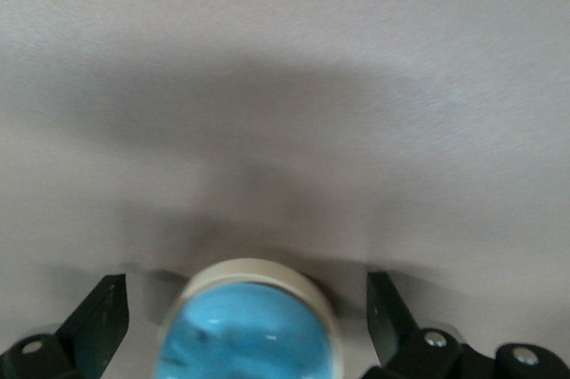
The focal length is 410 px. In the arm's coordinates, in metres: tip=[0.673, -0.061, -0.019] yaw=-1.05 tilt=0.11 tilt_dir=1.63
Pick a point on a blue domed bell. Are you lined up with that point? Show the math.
Blue domed bell: at (250, 339)
Going straight down, the gripper lands at: (246, 280)
Gap right in the picture ≈ 0.007 m
Gap up in the picture ≈ 0.000 m
Picture right, in the arm's axes = (cos(yaw), sin(yaw)) = (cos(-1.05), sin(-1.05)) = (0.498, -0.867)
Picture up, in the arm's axes = (-sin(yaw), cos(yaw)) = (0.867, 0.498)
Move = gap right × picture right + gap up × picture up = 0.007 × (0.498, -0.867) + 0.000 × (0.867, 0.498) = (0.003, -0.006) m
New position = tip + move = (0.673, -0.061) + (0.003, -0.006) = (0.676, -0.067) m
Length of the move = √(0.003² + (-0.006)²) = 0.007 m
Lined up (within 0.02 m)? 0.007 < 0.02, so yes
